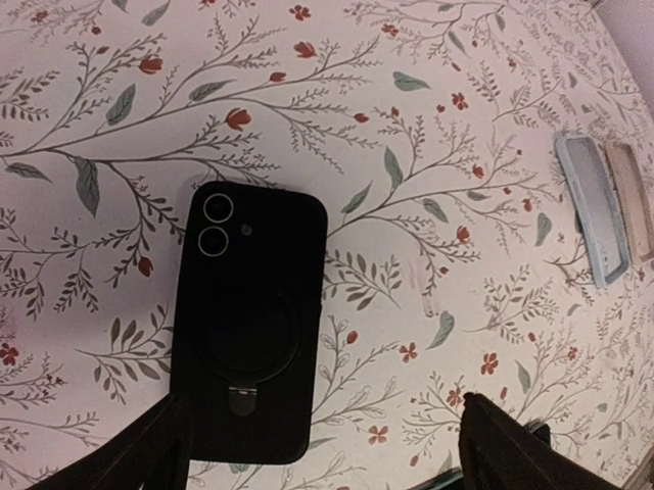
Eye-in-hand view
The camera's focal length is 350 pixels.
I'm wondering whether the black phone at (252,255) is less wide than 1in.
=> no
